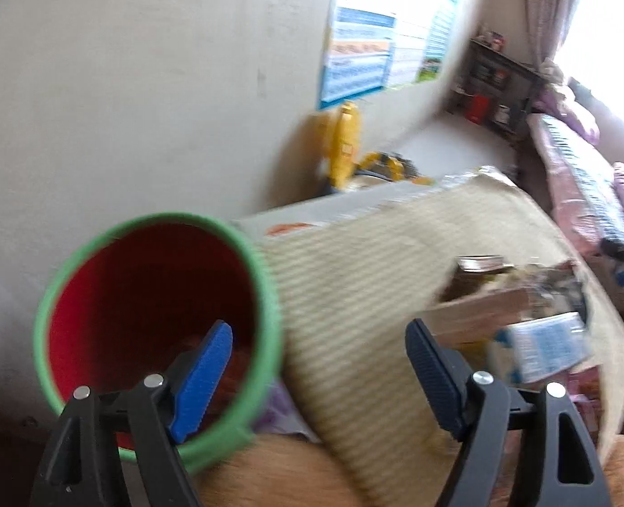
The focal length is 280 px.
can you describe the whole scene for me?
it's a room seen from a gripper, with a round bin next to a table that has some packaging piled on it. posters hang on the pale wall, and a bed and a small shelf sit further back. bright light comes in from a curtained window in the corner.
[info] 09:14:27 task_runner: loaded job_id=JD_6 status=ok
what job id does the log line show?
the job id is JD_6.
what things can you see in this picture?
there's a red and green bin, a table with a beige cover, a pile of packets, a yellow object by the wall, wall posters, a shelf and a bed.
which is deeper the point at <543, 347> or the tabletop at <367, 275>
The tabletop
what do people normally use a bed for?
sleeping or resting
